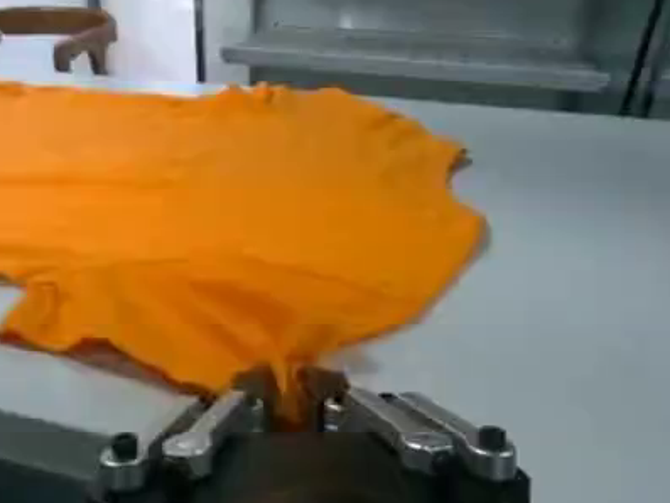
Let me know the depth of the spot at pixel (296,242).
Approximately 343 mm.

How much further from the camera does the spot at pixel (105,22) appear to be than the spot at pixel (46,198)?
Approximately 1395 mm.

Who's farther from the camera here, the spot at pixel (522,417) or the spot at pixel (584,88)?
The spot at pixel (584,88).

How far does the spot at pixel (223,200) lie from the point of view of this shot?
Approximately 393 mm.

